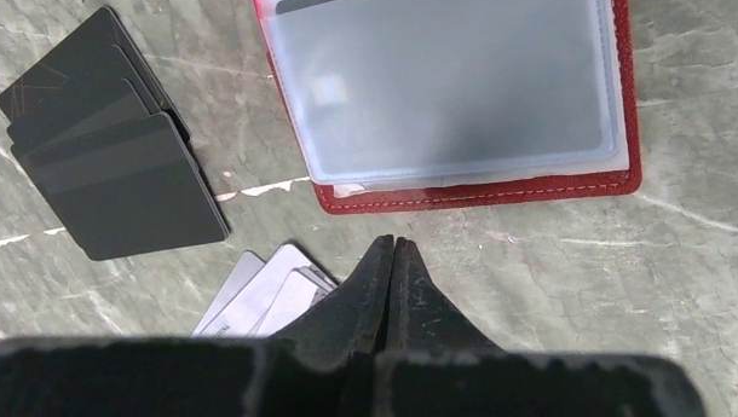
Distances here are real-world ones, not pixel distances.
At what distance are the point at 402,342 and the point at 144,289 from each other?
0.21 m

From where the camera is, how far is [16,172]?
0.829ft

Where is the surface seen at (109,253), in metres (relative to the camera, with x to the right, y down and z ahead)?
(-0.116, 0.020, 0.248)

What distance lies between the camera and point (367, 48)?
0.462ft

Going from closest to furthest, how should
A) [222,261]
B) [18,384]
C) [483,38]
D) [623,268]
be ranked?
[18,384] → [483,38] → [623,268] → [222,261]

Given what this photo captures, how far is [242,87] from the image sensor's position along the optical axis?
18.0cm

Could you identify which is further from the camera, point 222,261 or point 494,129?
point 222,261

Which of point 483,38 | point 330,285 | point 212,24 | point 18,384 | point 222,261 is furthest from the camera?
point 222,261

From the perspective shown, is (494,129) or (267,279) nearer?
(494,129)

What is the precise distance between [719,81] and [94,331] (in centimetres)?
30.0

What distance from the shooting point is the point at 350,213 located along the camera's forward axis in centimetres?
18.6

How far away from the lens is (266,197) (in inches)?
7.81

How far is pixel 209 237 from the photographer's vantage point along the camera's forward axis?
0.708 feet

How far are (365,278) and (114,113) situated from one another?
0.14m

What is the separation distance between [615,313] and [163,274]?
7.43 inches

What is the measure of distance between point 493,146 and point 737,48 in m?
0.06

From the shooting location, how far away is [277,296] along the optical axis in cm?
21.5

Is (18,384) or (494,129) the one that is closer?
(18,384)

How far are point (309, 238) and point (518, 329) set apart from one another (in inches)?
3.26

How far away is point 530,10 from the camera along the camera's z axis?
0.396ft

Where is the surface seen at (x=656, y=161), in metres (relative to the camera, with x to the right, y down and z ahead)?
(0.079, -0.013, 0.136)

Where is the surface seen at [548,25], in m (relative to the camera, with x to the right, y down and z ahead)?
(0.043, -0.044, 0.121)

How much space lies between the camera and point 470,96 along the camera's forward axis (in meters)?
0.14
